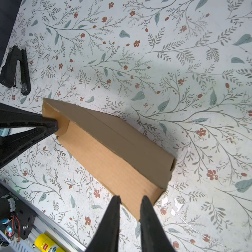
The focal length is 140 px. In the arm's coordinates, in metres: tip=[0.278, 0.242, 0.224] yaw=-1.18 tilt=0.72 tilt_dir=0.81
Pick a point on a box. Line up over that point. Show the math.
Box: pixel (110, 157)
Going straight down, the gripper lands at: (146, 183)
Error right in the image ≈ -0.044 m
Error up in the image ≈ 0.026 m
Image right, in the arm's axes = (cos(yaw), sin(yaw)) = (cos(-1.18), sin(-1.18)) = (0.381, -0.925)
Image up, in the arm's axes = (-sin(yaw), cos(yaw)) = (0.925, 0.381)
Move = error right * image right + error up * image up = -0.044 * (0.381, -0.925) + 0.026 * (0.925, 0.381) = (0.007, 0.051) m
Target = tip + move = (0.278, 0.242) + (0.007, 0.051) = (0.285, 0.293) m
Length of the move = sqrt(0.007^2 + 0.051^2) = 0.051 m
Already lined up (within 0.02 m)? 0.051 >= 0.02, so no
